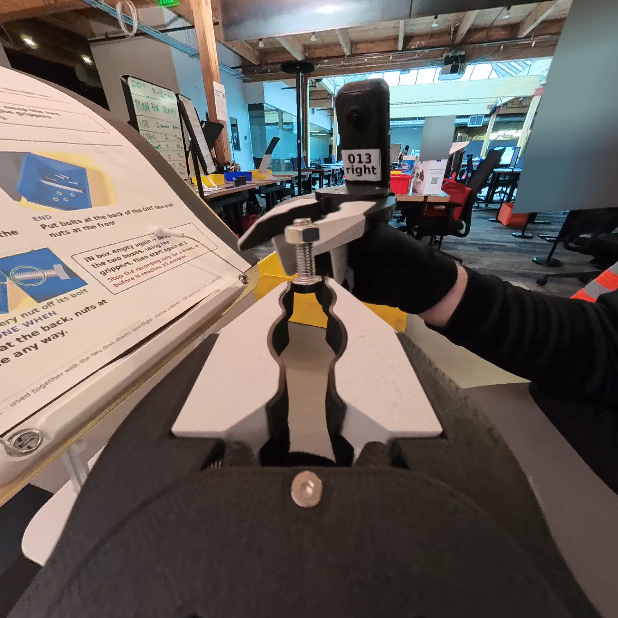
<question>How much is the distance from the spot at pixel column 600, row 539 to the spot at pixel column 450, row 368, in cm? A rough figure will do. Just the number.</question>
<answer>21</answer>
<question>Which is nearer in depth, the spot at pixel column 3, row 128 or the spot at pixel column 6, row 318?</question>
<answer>spot at pixel column 6, row 318</answer>
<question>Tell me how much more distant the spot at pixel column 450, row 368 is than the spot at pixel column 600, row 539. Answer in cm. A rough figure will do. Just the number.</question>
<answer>18</answer>
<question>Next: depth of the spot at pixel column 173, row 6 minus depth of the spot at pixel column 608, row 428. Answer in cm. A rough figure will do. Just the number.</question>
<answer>335</answer>
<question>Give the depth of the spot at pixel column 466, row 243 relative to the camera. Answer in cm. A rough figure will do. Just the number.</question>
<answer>345</answer>
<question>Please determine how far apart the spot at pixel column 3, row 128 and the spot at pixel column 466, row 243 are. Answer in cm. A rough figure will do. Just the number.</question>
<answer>406</answer>
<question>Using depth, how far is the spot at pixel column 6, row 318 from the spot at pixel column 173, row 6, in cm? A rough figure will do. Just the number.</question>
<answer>576</answer>
